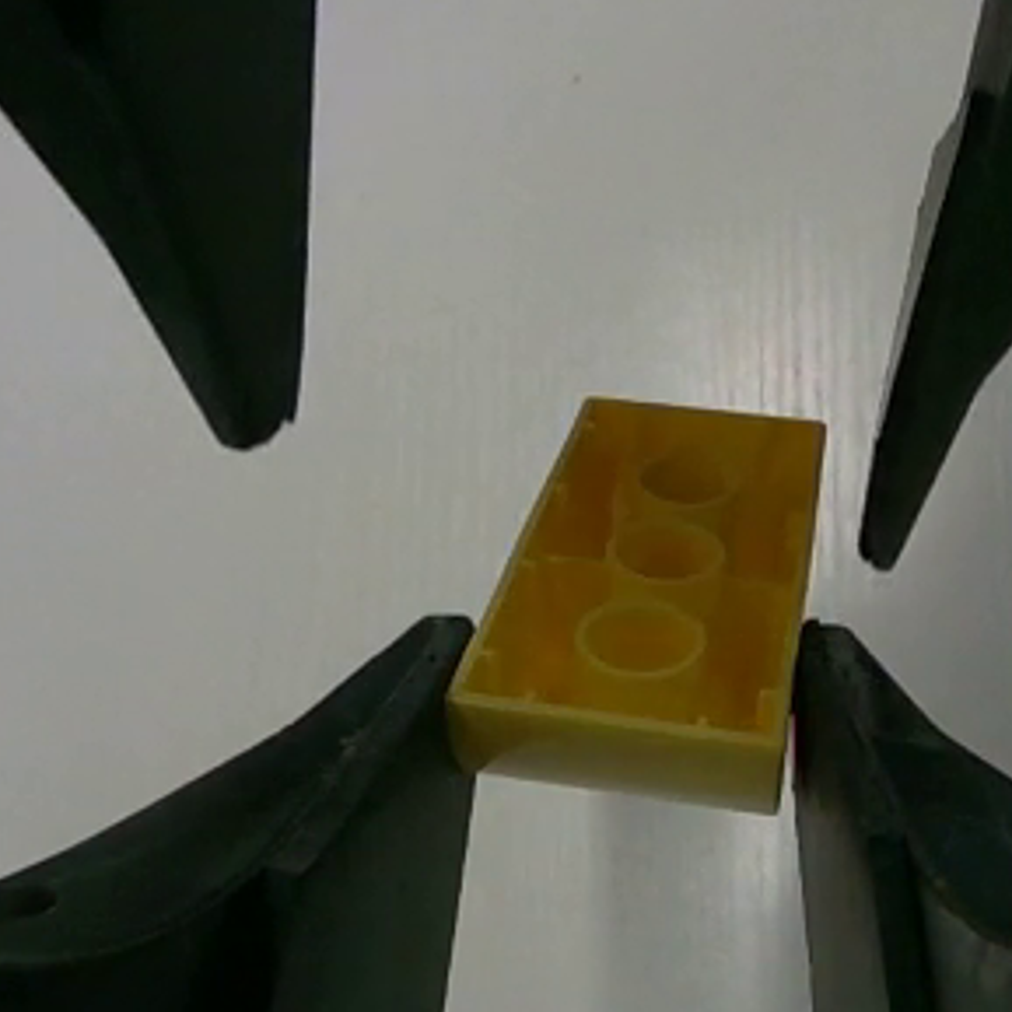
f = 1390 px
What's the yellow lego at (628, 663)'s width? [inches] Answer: It measures about 1.2 in.
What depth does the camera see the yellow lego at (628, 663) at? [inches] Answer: The depth is 5.3 in.
